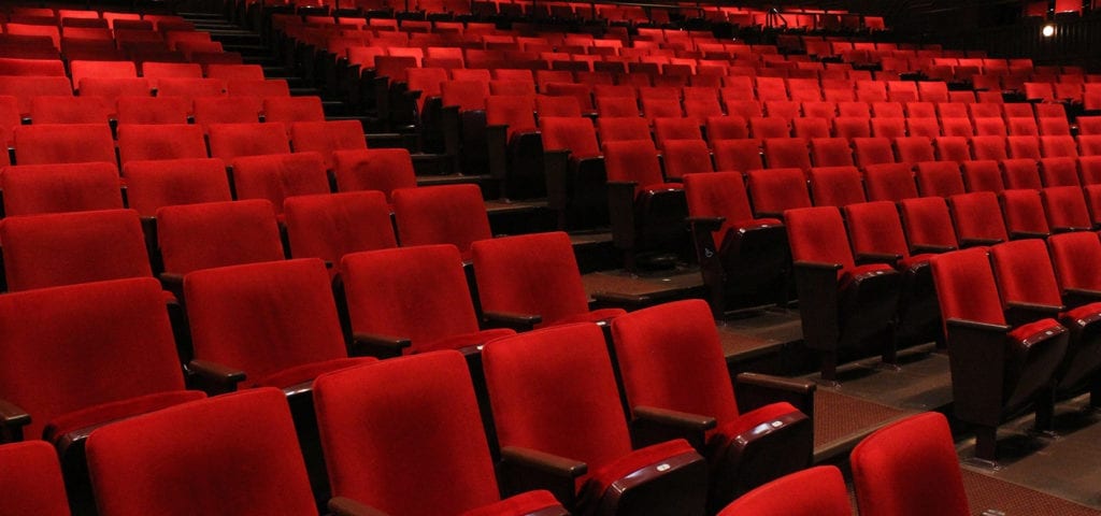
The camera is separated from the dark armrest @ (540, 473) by 3.8 metres.
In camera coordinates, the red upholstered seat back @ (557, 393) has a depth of 4.1 metres.
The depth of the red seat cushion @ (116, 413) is 3.8 metres.
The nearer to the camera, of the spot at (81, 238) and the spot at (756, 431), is the spot at (756, 431).
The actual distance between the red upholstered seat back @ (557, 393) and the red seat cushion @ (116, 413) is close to 1.3 metres.
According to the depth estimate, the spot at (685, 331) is 4.5 metres from the camera.
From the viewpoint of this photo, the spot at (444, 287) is 5.0 metres away.
